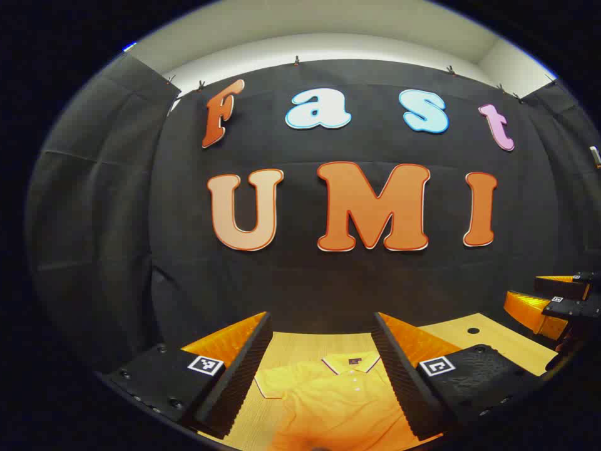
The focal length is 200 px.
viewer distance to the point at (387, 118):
60.1 cm
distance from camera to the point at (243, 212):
72.2 cm
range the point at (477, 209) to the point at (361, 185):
49.0 cm
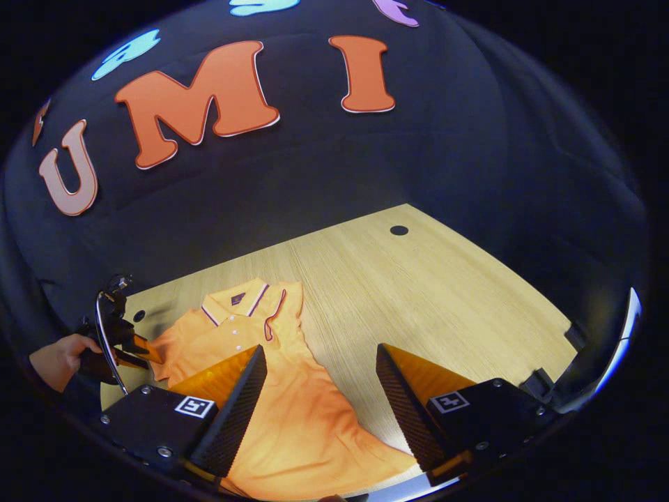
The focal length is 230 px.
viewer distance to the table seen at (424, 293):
42.2 cm
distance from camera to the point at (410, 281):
45.8 cm
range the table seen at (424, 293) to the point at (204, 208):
54.8 cm
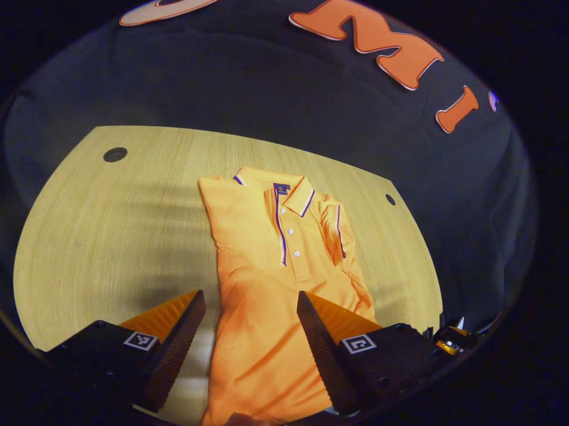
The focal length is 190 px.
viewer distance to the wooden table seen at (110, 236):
18.8 cm
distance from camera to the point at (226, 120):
40.5 cm
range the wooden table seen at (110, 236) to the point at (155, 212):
8.9 cm
